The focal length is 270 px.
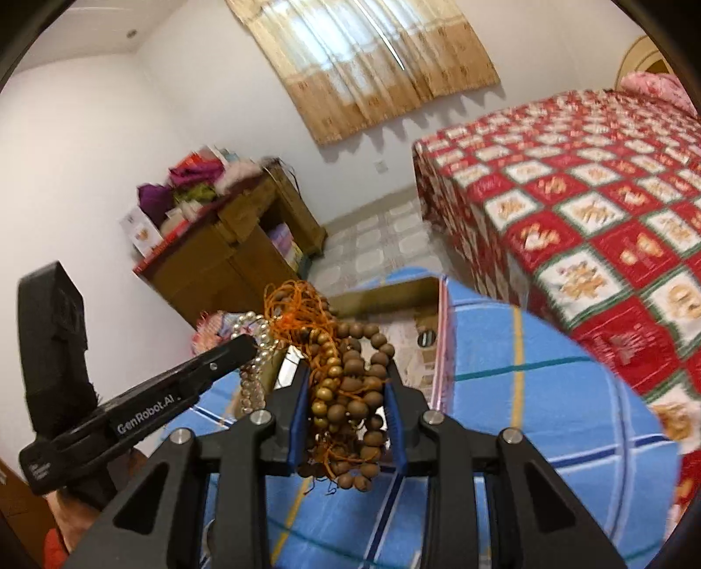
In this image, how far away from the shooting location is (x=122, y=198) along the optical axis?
1.057 m

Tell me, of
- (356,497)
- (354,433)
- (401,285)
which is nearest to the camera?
(354,433)

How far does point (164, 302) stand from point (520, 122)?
1.785 metres

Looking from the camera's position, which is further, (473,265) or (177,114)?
(177,114)

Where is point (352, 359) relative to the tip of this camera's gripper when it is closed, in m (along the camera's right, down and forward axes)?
(0.003, -0.012, -0.025)

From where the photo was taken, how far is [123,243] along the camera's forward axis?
104.0cm

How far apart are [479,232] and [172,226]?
1.286 metres

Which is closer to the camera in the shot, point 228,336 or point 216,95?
point 228,336

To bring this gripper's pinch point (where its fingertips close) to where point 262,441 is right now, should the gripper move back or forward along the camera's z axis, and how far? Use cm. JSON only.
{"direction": "back", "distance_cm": 6.0}

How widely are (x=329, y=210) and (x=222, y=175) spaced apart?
38.83 inches

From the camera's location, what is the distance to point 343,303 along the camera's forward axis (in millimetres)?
290

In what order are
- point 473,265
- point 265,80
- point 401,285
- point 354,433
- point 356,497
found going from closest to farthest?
1. point 354,433
2. point 356,497
3. point 401,285
4. point 473,265
5. point 265,80

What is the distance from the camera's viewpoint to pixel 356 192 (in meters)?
1.990

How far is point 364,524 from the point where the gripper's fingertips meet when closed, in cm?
12.5

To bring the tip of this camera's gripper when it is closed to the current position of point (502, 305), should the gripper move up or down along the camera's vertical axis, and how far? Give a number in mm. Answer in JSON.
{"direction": "up", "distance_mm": 30}

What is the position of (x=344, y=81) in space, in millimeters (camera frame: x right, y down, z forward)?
(17, -1477, 1379)

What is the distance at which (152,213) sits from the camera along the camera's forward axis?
1043 millimetres

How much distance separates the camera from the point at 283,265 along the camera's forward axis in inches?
54.27

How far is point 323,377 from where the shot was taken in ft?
0.334

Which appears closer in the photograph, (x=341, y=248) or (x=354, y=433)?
(x=354, y=433)

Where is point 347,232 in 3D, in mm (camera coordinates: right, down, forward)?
(44, -528, 2100)

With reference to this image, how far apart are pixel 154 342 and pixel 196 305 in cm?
30.0

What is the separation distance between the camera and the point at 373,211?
206.1 centimetres

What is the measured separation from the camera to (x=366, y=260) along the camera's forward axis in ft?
5.356

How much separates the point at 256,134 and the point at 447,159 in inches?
65.50

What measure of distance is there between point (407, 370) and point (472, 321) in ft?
0.239

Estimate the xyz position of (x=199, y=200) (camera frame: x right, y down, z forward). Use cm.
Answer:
(-75.8, -52.1, 121.3)
